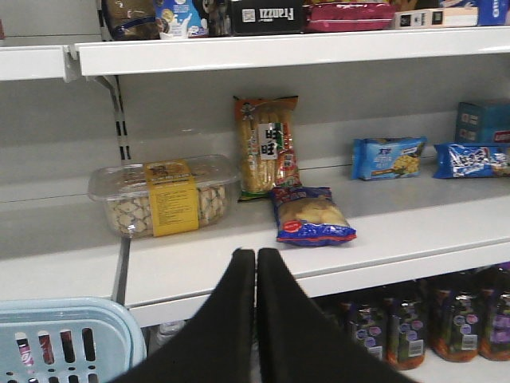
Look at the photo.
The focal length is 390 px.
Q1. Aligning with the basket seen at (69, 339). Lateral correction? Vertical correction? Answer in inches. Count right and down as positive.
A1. -5.9, 6.6

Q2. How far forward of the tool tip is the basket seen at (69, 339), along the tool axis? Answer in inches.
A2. 6.2

